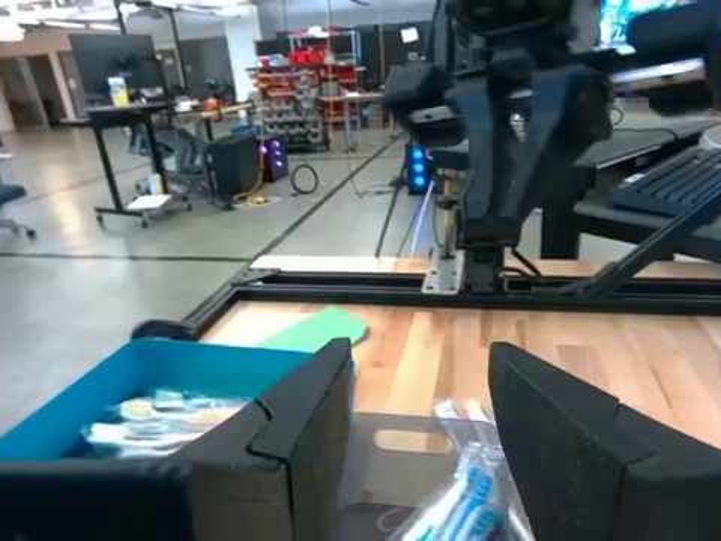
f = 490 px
The spot at (612, 400) is at a depth of 7.4 centimeters.
The spot at (50, 209) is at a depth of 469.7 centimeters.
The spot at (131, 454) is at a depth of 41.8 centimeters.
The spot at (316, 36) is at a depth of 516.0 centimeters.
The spot at (681, 161) is at a depth of 93.6 centimeters.
